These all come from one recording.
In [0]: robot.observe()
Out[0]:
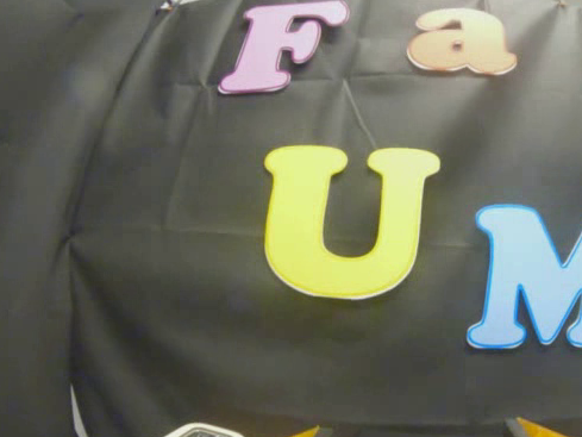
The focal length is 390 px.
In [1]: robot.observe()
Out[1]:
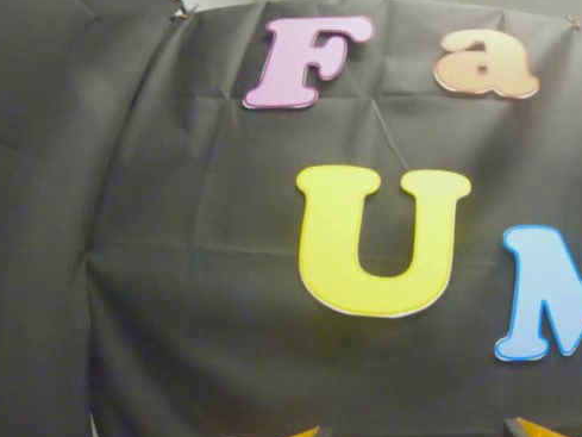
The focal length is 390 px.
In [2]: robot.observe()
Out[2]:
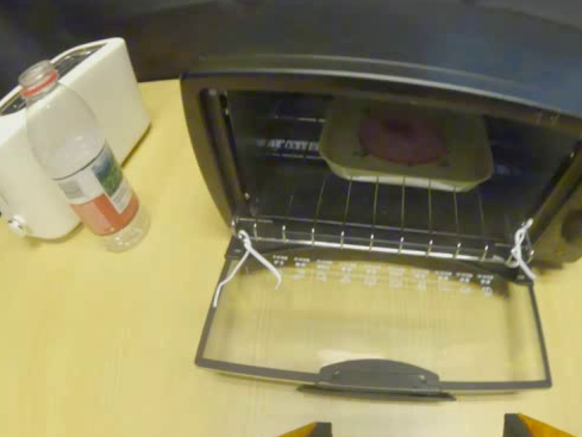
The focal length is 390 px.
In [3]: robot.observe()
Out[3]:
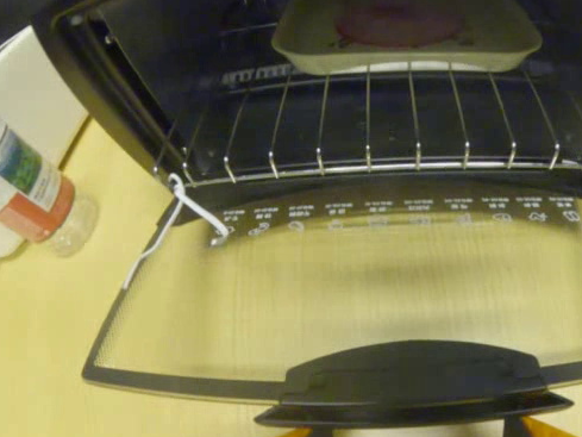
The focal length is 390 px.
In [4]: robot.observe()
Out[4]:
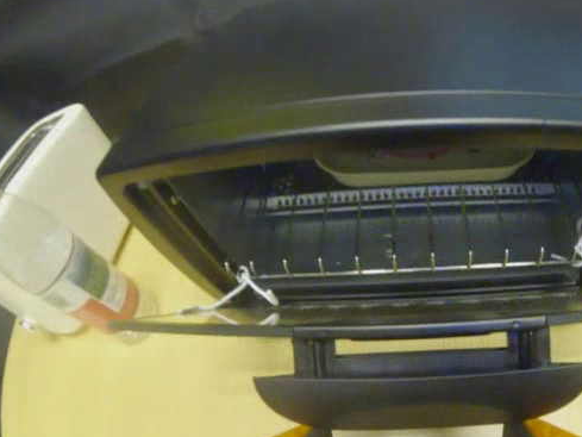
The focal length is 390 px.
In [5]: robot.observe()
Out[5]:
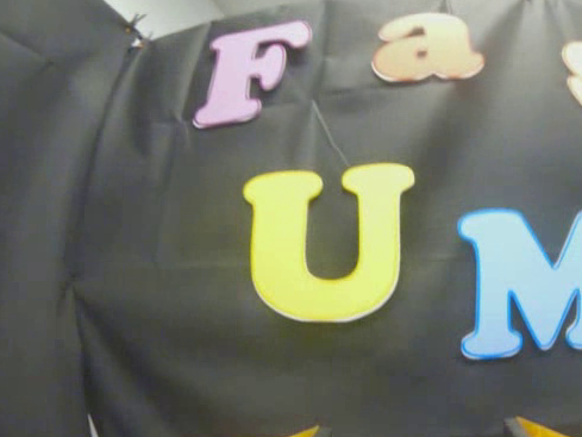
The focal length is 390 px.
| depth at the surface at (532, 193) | 65.7 centimeters. |
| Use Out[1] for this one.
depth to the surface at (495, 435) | 57.9 centimeters. |
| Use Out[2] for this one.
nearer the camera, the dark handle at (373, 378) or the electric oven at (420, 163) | The dark handle. |
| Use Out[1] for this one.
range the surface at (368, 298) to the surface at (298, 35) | 79.4 centimeters. |
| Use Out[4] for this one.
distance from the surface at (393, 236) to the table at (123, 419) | 29.7 centimeters. |
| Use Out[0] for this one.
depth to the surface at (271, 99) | 86.5 centimeters. |
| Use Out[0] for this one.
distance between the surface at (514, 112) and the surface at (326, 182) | 44.0 centimeters. |
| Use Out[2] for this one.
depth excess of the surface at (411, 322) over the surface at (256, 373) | 4.6 centimeters. |
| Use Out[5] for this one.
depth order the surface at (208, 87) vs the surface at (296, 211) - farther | The surface at (208, 87). |
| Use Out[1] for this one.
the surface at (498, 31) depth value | 80.3 centimeters. |
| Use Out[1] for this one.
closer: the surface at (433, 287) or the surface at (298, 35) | The surface at (433, 287). |
